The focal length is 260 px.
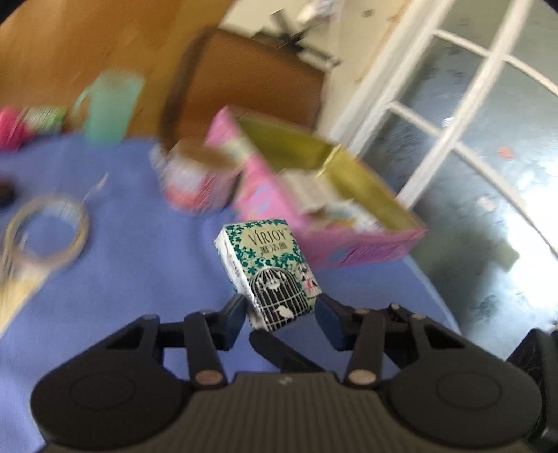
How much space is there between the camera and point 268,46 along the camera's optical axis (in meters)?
0.385

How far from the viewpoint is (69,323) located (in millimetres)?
122

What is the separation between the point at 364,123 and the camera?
0.624 metres

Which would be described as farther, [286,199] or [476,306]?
[476,306]

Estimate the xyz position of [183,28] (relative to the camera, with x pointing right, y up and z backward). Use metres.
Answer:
(-0.167, 0.346, -0.297)

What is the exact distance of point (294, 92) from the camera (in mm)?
476

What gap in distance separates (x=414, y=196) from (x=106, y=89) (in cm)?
59.0

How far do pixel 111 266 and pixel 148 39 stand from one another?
369 millimetres

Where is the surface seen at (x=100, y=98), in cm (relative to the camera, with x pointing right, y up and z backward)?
(-24.7, 18.7, -24.4)

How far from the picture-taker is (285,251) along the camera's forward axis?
0.531ft

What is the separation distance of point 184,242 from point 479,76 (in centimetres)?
61.5

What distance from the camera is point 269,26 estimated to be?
1.202 feet

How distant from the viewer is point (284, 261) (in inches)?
6.19

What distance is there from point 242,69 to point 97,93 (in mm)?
254

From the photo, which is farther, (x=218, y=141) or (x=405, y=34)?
(x=405, y=34)

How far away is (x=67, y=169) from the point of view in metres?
0.218

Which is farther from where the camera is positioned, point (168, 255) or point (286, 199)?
point (286, 199)

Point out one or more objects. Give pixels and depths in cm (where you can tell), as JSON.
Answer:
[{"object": "tape ring", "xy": [47, 230]}, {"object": "open pink tin box", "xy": [314, 223], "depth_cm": 22.7}, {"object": "green mug", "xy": [110, 105], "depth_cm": 25.9}]
